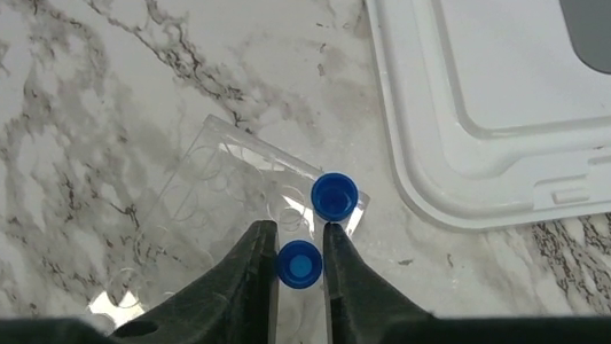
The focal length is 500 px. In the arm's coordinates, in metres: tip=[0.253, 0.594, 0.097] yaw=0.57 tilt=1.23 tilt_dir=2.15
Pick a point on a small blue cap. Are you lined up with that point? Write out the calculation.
Small blue cap: pixel (334, 189)
Where the gripper would land if it went straight down: (309, 272)
Gap right in the image ≈ 0.010 m
Gap up in the image ≈ 0.010 m
Image right, in the arm's axes = (cos(yaw), sin(yaw)) = (cos(0.57), sin(0.57)) = (0.842, 0.540)
Image up, in the arm's axes = (-sin(yaw), cos(yaw)) = (-0.540, 0.842)
Move = gap right · image right + gap up · image up = 0.010 · (0.842, 0.540) + 0.010 · (-0.540, 0.842) = (0.003, 0.014) m
New position = tip + move = (0.253, 0.594) + (0.003, 0.014) = (0.256, 0.608) m
Length of the move = √(0.003² + 0.014²) = 0.014 m
Lined up (within 0.02 m)? 0.014 < 0.02, so yes
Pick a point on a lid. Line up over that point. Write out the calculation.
Lid: pixel (587, 40)
Where the gripper would land if it went straight down: (309, 272)
Gap right in the image ≈ 0.133 m
Gap up in the image ≈ 0.105 m
Image right, in the arm's axes = (cos(yaw), sin(yaw)) = (cos(0.57), sin(0.57)) = (0.842, 0.540)
Image up, in the arm's axes = (-sin(yaw), cos(yaw)) = (-0.540, 0.842)
Move = gap right · image right + gap up · image up = 0.133 · (0.842, 0.540) + 0.105 · (-0.540, 0.842) = (0.055, 0.160) m
New position = tip + move = (0.253, 0.594) + (0.055, 0.160) = (0.308, 0.754) m
Length of the move = √(0.055² + 0.160²) = 0.169 m
Lined up before the move (within 0.02 m)? 0.169 ≥ 0.02, so no
